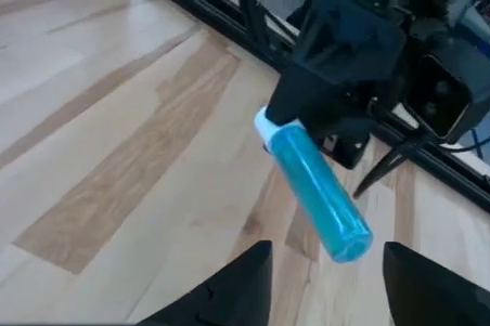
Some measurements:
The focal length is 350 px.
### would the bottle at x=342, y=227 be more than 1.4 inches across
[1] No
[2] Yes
[1] No

